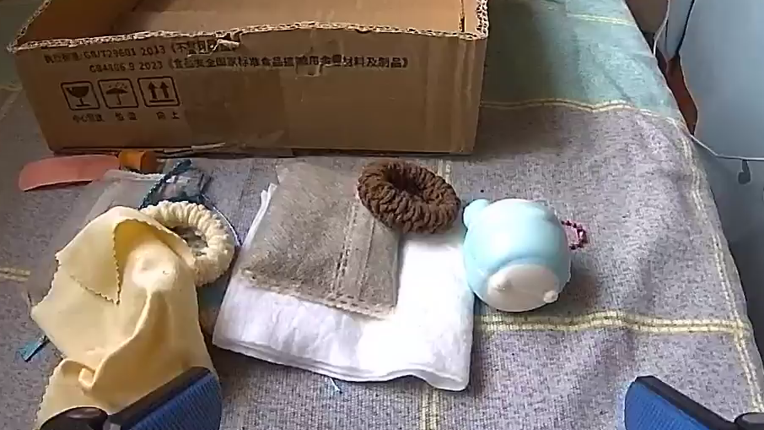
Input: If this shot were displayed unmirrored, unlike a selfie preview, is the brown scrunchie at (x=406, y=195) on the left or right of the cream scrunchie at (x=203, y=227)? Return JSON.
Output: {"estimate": "right"}
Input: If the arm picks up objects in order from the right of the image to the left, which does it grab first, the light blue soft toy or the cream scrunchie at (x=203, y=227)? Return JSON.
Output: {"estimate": "the light blue soft toy"}
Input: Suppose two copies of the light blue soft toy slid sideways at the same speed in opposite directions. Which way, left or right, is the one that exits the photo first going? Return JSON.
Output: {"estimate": "right"}
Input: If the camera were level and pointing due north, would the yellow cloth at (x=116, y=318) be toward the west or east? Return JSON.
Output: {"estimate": "west"}
